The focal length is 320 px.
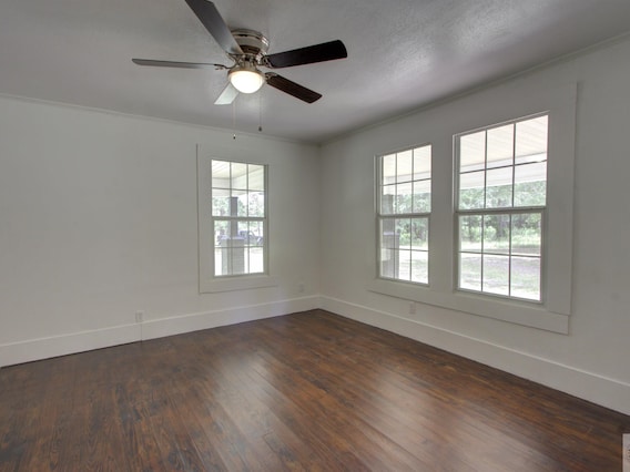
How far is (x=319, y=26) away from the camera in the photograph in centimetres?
214

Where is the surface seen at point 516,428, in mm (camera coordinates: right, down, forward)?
(1329, 1271, 2160)

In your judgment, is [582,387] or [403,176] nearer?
[582,387]

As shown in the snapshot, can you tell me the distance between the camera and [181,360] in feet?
10.6

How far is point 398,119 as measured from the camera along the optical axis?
13.0 ft

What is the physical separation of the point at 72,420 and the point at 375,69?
3.51 m

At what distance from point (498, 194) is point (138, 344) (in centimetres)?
415

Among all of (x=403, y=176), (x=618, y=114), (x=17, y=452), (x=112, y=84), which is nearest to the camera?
(x=17, y=452)

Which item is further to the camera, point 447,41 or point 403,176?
point 403,176

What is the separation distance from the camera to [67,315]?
11.2ft

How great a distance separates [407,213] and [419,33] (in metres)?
2.11

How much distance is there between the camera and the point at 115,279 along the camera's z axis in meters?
3.67

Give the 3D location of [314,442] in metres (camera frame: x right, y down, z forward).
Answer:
(0.00, 1.28, 2.01)

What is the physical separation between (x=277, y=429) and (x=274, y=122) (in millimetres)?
3353

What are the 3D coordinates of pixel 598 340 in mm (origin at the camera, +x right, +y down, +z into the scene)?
(2147, 794, 2488)

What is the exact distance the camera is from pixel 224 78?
2834mm

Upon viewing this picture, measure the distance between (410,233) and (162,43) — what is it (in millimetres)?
3095

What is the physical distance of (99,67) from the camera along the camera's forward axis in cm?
261

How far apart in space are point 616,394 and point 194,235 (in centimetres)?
430

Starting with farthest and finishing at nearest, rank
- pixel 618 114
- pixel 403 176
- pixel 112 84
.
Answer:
pixel 403 176
pixel 112 84
pixel 618 114

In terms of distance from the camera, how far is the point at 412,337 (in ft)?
12.6

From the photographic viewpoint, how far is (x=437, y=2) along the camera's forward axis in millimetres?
1932

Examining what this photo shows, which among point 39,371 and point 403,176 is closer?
point 39,371
